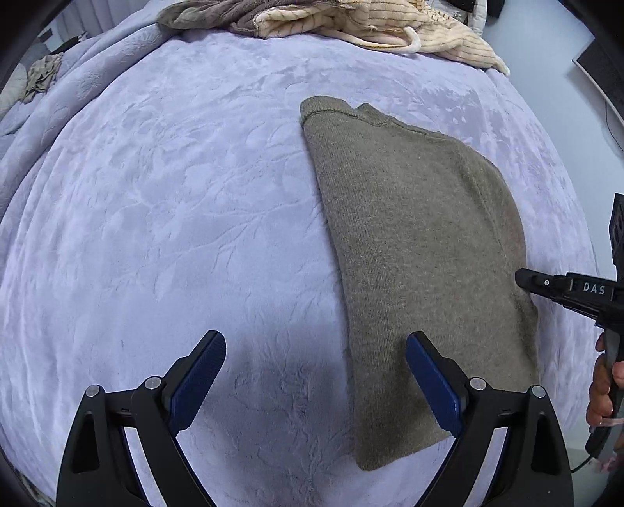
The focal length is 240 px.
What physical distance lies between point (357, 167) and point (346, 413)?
0.614ft

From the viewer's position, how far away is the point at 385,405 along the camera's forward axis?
0.13 meters

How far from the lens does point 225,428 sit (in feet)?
0.47

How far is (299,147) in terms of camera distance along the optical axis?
0.20 m

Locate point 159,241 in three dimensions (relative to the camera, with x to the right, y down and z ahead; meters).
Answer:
(-0.130, -0.020, 0.172)

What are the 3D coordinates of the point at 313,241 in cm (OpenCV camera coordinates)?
(0.0, -1.8, 18.7)

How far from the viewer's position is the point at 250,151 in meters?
0.20

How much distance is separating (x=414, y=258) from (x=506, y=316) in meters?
0.10

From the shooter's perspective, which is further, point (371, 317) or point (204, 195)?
point (204, 195)

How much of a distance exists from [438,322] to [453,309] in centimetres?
1.7

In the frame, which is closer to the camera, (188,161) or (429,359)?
(429,359)

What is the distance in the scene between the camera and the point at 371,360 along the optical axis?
13.7 centimetres

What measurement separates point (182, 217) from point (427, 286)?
7.79 inches

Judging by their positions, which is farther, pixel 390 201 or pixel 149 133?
pixel 149 133

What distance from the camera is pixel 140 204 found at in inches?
6.98

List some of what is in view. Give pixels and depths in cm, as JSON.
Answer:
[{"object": "lilac blanket", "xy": [175, 233], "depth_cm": 17.6}, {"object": "folded olive-green knitted sweater", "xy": [421, 249], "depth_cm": 15.7}]

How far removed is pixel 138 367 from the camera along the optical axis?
0.14m

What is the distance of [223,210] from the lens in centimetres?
18.5
